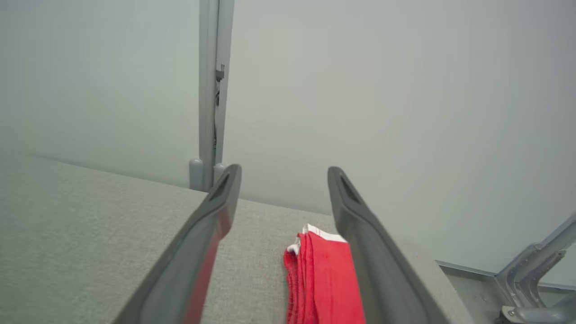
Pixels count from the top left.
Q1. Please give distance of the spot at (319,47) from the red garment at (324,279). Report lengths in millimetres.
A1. 404 mm

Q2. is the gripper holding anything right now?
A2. no, its jaws are open and it doesn't seem to be holding anything.

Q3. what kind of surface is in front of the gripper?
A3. a plain grey tabletop

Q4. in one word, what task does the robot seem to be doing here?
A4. folding

